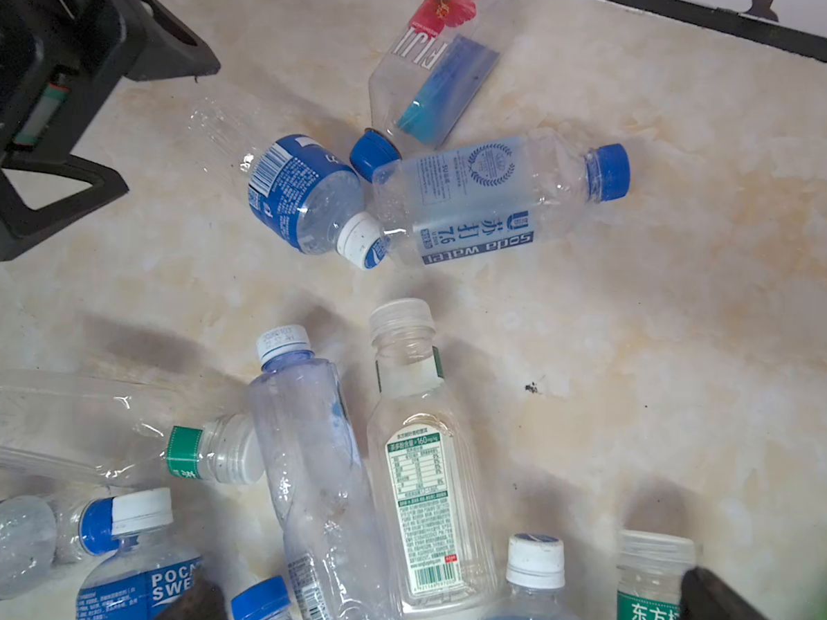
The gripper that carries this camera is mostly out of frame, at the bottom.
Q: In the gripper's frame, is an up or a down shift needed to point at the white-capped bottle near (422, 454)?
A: down
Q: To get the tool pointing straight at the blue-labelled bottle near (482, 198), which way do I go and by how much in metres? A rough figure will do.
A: 0.02 to the right and 0.03 up
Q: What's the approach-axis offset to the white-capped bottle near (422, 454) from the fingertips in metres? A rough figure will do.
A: 0.13
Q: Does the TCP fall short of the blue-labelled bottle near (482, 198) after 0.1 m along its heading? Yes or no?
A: yes
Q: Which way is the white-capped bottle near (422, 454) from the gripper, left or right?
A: left
